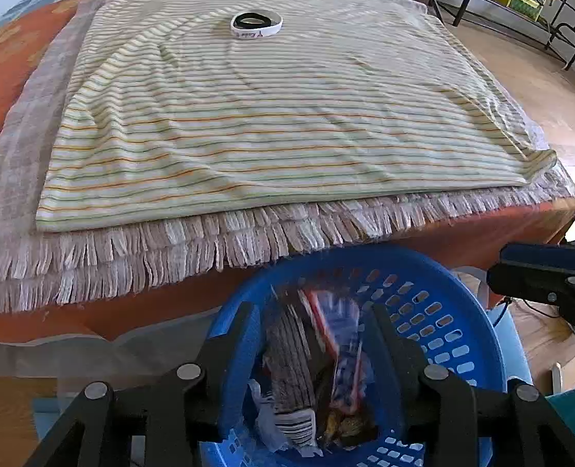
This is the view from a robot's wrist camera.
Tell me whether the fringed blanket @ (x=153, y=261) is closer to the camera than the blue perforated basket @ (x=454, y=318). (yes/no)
Yes.
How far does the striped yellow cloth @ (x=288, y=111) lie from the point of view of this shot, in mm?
245 millimeters.
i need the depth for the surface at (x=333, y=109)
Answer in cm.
25.4 centimeters.
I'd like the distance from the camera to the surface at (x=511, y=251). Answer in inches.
6.0 inches.
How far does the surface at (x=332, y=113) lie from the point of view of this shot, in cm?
25.2 centimeters.
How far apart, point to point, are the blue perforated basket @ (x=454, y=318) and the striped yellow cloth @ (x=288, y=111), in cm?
23.7 centimeters.
